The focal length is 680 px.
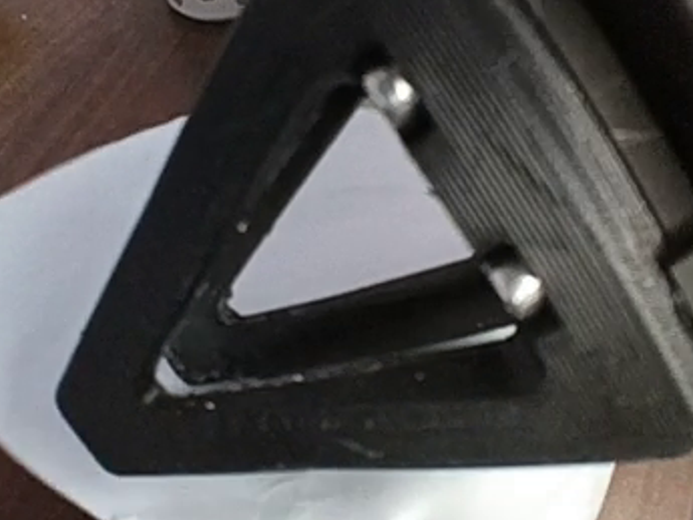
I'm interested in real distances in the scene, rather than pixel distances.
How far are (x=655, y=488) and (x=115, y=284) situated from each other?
308 millimetres

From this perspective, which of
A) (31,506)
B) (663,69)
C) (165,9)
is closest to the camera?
(663,69)

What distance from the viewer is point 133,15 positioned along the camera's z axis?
472 millimetres

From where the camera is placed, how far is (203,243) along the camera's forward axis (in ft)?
0.24

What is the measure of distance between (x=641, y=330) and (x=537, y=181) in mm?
17

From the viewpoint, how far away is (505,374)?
6.9cm

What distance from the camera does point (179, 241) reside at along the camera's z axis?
0.07 meters

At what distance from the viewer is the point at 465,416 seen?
0.07 m

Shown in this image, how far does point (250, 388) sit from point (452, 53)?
0.158ft

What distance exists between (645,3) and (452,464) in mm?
52

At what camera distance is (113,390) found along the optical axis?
0.09 meters

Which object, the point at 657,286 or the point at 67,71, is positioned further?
the point at 67,71

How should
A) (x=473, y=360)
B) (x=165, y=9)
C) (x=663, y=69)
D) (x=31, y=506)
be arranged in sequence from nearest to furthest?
(x=663, y=69)
(x=473, y=360)
(x=31, y=506)
(x=165, y=9)

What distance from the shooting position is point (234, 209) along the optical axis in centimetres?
6.9

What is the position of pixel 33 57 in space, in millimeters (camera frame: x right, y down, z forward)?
(-232, -147, 448)

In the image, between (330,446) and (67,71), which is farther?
(67,71)

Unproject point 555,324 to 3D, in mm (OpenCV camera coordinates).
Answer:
(20, 6, 61)

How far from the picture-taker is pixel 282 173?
6.7cm

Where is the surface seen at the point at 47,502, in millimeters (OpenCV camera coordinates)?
(-144, 117, 291)

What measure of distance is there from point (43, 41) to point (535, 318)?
0.50 metres

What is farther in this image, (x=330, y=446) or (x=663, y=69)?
(x=330, y=446)

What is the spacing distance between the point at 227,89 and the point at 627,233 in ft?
0.13

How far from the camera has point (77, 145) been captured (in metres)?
0.41
